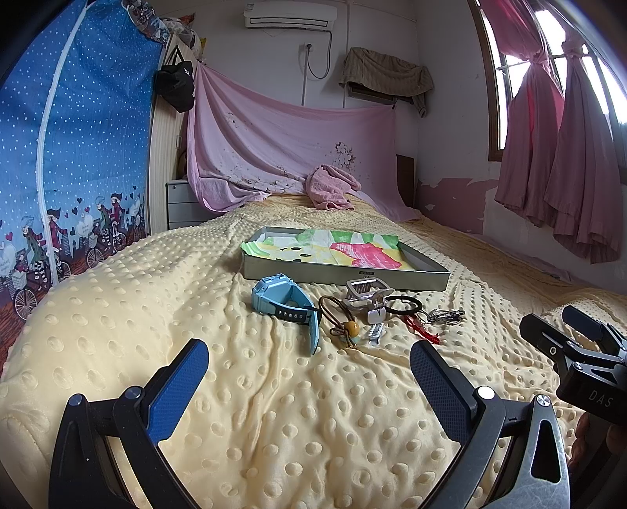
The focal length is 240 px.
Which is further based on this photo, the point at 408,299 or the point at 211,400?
the point at 408,299

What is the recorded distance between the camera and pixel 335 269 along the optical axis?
345 millimetres

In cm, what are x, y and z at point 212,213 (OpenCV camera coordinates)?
(-57.5, -35.7, 132.6)

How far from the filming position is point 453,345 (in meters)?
0.230

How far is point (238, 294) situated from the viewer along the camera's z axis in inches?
11.32

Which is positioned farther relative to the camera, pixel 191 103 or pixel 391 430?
pixel 191 103

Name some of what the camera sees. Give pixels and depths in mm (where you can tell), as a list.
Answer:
- silver chain (444, 315)
- small metal clip (376, 334): 258 mm
- blue zip wardrobe (70, 156)
- blue watch (283, 303)
- flat grey tray (336, 275): 349 mm
- yellow blanket (156, 313): 179 mm

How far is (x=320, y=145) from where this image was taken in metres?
1.684

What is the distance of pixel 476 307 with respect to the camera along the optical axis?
0.317 meters

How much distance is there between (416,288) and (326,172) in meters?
1.370

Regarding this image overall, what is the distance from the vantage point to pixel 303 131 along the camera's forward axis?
5.362 feet

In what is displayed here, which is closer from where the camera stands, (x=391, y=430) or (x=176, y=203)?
(x=391, y=430)

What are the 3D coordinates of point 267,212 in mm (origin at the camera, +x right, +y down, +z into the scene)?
(-187, -271, 1035)

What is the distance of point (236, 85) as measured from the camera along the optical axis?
1.414 metres

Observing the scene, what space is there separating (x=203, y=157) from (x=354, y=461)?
1685 millimetres

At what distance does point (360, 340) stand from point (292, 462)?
0.153 meters

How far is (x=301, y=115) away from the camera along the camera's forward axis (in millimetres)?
1605

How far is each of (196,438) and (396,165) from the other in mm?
2108
